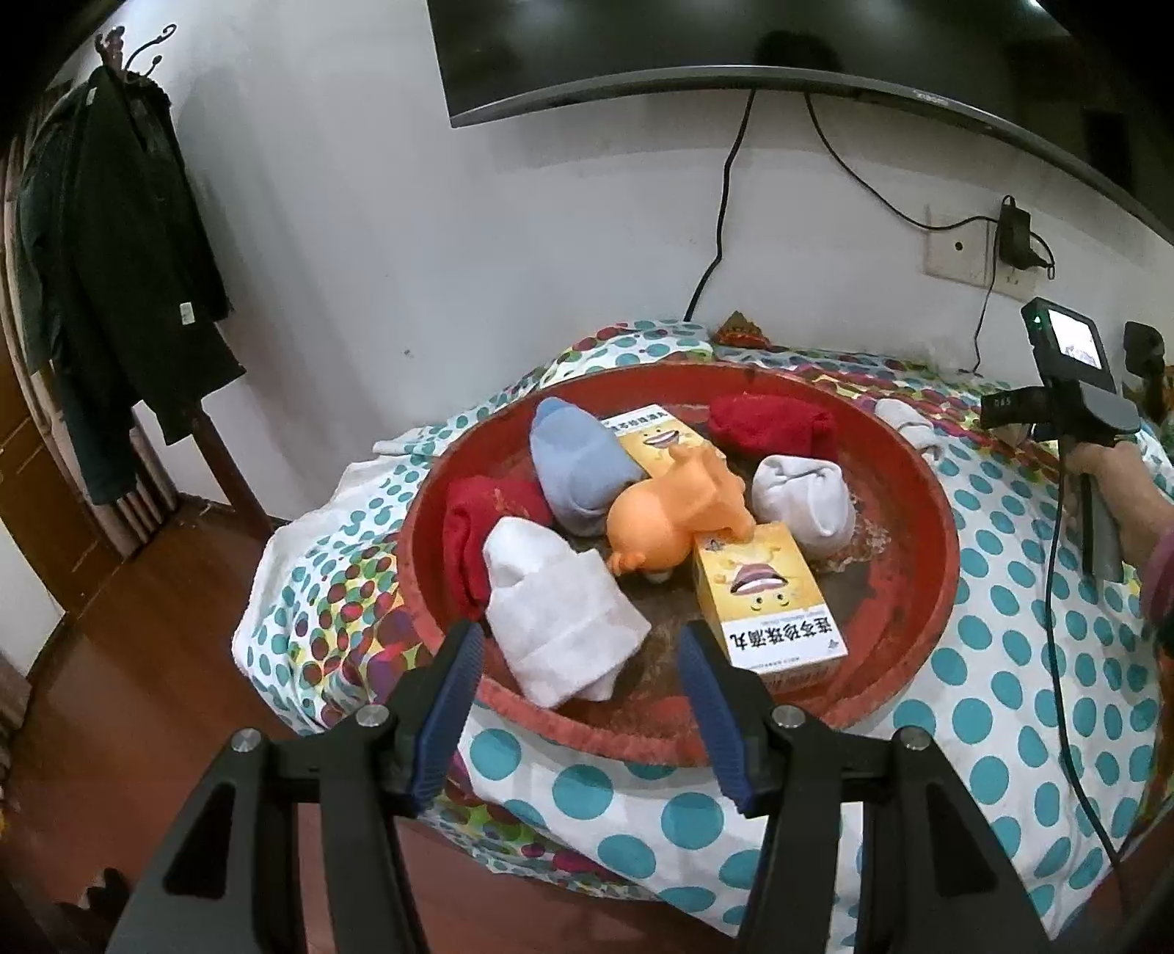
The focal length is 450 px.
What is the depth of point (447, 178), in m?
0.416
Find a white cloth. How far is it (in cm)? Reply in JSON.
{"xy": [564, 627], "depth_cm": 15.1}
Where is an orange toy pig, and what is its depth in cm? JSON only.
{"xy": [654, 521], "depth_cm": 19.4}
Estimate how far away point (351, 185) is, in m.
0.444
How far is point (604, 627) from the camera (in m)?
0.154
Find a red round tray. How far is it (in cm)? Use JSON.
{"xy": [890, 601], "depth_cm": 17.8}
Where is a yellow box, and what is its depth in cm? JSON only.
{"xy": [764, 607], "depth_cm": 16.0}
